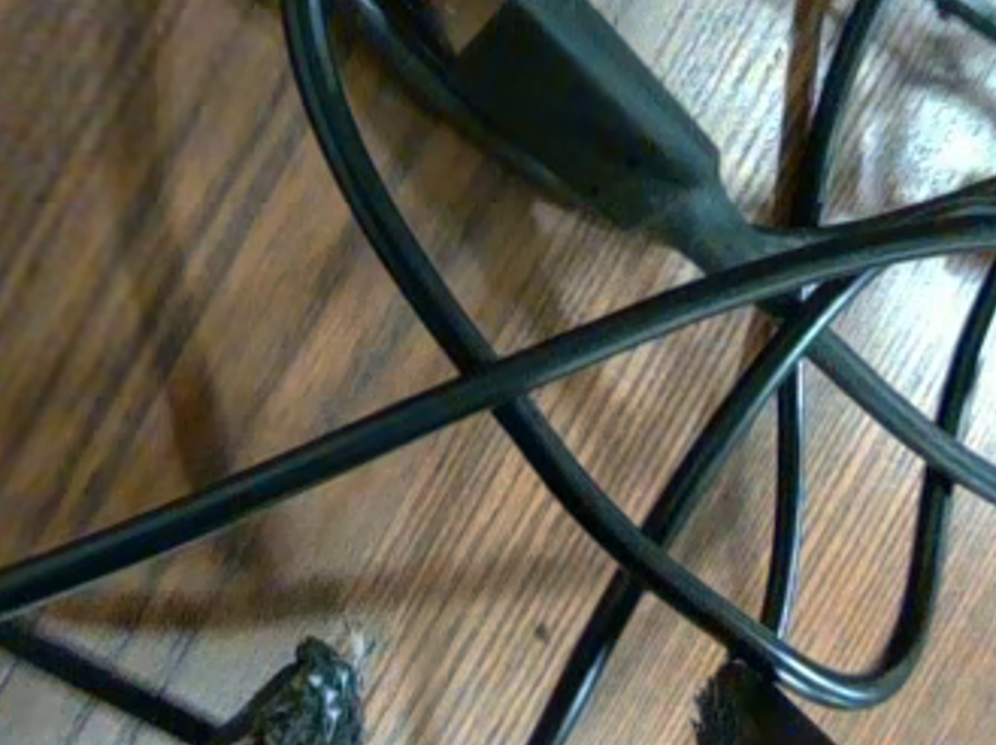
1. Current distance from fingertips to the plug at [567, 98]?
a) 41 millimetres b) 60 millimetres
b)
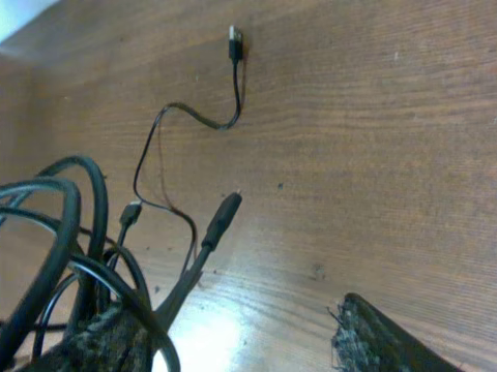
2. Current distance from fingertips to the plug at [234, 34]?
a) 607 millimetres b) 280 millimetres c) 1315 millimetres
b)
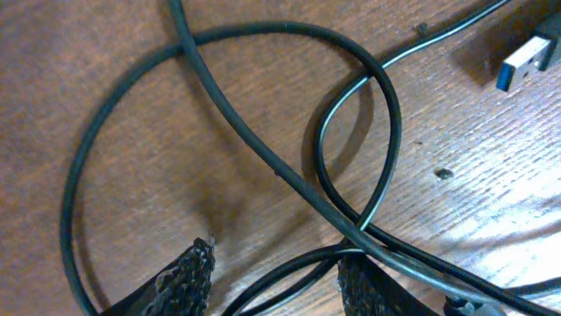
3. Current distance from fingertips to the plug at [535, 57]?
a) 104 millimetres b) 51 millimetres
a)
